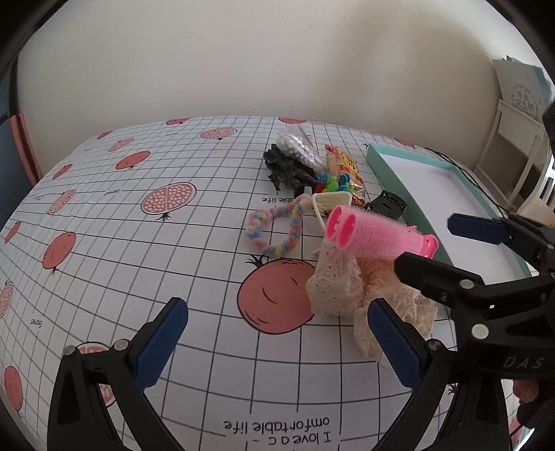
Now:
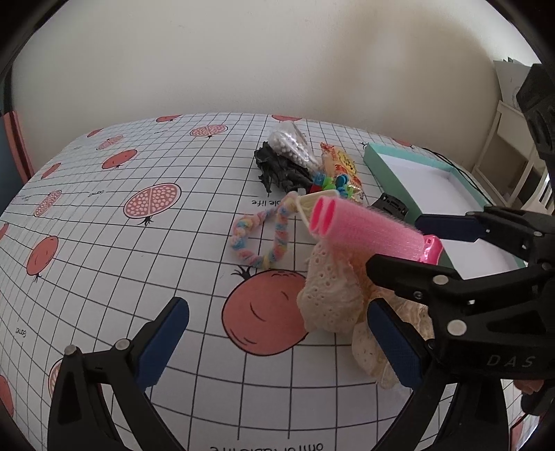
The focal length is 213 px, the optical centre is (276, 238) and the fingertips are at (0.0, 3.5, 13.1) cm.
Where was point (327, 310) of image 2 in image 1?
[332, 298]
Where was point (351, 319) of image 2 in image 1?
[352, 305]
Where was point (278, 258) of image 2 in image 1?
[290, 249]
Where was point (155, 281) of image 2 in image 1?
[175, 270]
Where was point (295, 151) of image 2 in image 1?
[301, 152]
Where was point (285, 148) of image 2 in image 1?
[292, 150]
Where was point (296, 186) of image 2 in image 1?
[302, 184]
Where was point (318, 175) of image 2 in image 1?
[323, 174]
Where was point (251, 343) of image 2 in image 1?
[263, 322]
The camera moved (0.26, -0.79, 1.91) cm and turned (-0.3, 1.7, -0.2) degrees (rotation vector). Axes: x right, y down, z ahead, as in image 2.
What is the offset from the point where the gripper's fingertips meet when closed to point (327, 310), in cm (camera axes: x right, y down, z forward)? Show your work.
Match in image 1: (332, 298)
Lens distortion: too large to triangulate
Depth ≈ 11.2 cm
Right of the camera ≈ 2.8 cm
Down from the camera ≈ 4.0 cm
From the fingertips = (right, down, depth) - fingertips = (2.8, 4.0, 11.2) - (0.0, 3.5, 13.1) = (2.8, 0.5, -1.9) cm
Between the fingers? maybe
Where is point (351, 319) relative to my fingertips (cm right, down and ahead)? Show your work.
Match in image 1: (352, 305)
Lens distortion: too large to triangulate
Depth ≈ 11.3 cm
Right of the camera ≈ 4.4 cm
Down from the camera ≈ 4.8 cm
From the fingertips = (right, down, depth) - fingertips = (4.4, 4.8, 11.3) - (0.0, 3.5, 13.1) = (4.4, 1.3, -1.8) cm
Between the fingers? maybe
